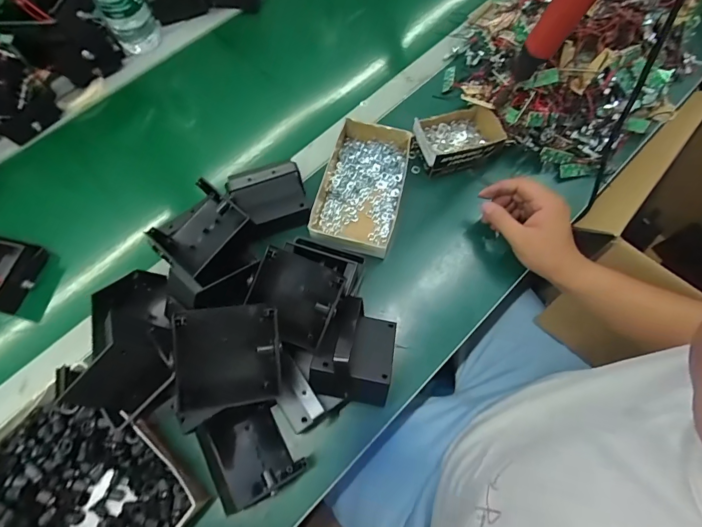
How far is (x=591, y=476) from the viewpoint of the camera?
21.4cm

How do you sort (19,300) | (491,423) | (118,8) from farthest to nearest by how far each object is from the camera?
(118,8) > (19,300) > (491,423)

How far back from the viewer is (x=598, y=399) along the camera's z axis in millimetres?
308

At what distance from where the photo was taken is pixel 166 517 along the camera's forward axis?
15.20 inches

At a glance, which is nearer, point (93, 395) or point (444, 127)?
point (93, 395)

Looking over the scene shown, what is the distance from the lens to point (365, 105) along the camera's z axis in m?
0.598

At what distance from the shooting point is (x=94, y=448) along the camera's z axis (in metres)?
0.407

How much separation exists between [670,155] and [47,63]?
996mm

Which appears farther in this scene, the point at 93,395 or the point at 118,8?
the point at 118,8

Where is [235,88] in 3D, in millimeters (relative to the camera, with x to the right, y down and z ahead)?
(-317, -482, 1095)

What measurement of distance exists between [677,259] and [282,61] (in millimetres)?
1012

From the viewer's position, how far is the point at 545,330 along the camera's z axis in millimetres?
622

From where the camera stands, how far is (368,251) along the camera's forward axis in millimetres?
502

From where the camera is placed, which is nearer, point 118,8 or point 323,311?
point 323,311

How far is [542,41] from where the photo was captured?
16.51 inches

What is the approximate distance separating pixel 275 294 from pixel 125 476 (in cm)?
23.9

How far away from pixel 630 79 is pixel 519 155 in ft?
0.515

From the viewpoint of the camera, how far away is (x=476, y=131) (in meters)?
0.562

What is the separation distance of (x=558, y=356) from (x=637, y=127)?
332 mm

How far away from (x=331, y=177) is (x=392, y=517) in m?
0.466

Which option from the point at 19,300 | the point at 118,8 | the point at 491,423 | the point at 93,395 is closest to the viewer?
the point at 93,395

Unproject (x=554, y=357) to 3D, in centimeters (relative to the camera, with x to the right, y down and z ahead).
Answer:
(30.3, 13.9, 59.3)

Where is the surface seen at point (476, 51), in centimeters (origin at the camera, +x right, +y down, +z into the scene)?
(19.0, -32.0, 60.3)
